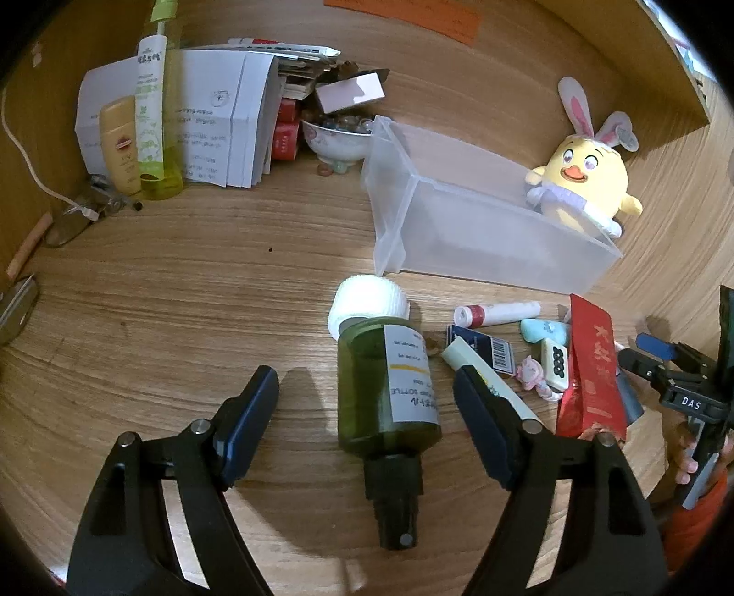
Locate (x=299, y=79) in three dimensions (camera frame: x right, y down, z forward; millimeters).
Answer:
(-67, -215, 212)

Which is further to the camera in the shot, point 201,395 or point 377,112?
point 377,112

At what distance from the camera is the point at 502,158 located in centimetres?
28.2

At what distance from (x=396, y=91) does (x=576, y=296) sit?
0.34 m

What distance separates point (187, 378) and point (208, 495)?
0.291 ft

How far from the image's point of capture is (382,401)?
0.09m

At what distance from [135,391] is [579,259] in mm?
340

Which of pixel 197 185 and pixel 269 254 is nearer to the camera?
pixel 269 254

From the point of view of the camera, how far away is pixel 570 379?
147 mm

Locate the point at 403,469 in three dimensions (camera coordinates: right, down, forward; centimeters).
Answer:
(1.3, 6.1, 8.6)

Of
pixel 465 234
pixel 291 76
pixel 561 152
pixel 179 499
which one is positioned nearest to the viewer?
pixel 179 499

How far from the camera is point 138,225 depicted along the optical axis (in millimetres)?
175

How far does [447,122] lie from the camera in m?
0.35

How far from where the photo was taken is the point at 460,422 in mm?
134

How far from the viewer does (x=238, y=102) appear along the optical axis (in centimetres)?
17.4

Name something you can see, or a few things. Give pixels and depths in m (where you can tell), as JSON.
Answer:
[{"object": "empty clear plastic bin", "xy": [482, 239]}, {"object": "dark green spray bottle", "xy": [386, 390], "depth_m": 0.096}, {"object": "pale green tube", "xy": [486, 372]}, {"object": "bowl", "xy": [335, 138], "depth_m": 0.265}]

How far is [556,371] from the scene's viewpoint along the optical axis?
0.15 m

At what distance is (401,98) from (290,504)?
0.43 metres
